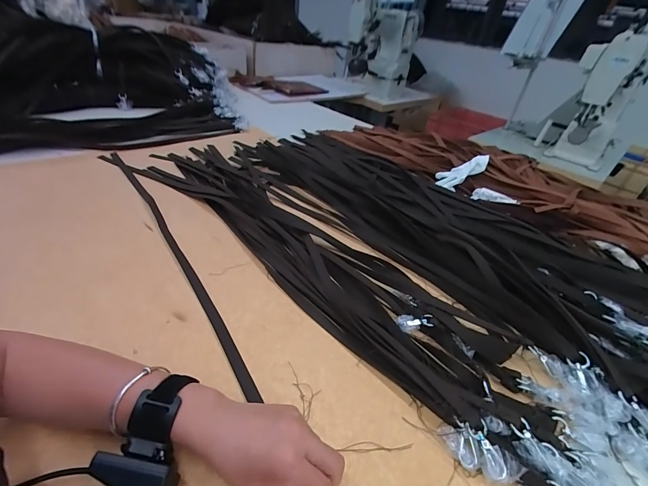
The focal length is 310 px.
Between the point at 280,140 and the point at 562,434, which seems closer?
the point at 562,434

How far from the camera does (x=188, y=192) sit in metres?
0.705

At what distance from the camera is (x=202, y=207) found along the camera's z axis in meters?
0.669

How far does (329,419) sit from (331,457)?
0.268 feet

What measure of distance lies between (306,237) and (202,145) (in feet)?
1.837

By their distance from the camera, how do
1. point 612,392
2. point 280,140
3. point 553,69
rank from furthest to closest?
point 553,69
point 280,140
point 612,392

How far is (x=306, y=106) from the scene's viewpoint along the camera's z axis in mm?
1495

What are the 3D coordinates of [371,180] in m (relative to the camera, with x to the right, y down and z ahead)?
(0.118, -0.154, 0.784)

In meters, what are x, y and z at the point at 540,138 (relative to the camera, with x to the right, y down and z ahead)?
(0.917, -0.443, 1.348)

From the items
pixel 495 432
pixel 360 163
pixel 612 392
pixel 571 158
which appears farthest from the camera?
pixel 571 158

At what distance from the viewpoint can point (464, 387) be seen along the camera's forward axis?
0.371m

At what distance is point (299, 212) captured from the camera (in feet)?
2.263

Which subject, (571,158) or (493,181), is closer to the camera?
(493,181)

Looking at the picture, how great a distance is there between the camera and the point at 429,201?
707 mm

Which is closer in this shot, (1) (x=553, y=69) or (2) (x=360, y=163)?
(2) (x=360, y=163)

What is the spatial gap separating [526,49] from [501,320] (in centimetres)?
134.3

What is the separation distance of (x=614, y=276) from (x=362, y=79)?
5.619 ft

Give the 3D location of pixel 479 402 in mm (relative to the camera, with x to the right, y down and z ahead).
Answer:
(174, 178, 350)

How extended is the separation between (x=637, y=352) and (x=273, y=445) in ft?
1.527

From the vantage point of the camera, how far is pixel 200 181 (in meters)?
0.738

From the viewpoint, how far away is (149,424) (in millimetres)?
267

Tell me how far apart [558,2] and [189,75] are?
1466mm

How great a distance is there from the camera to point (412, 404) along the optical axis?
0.371 meters
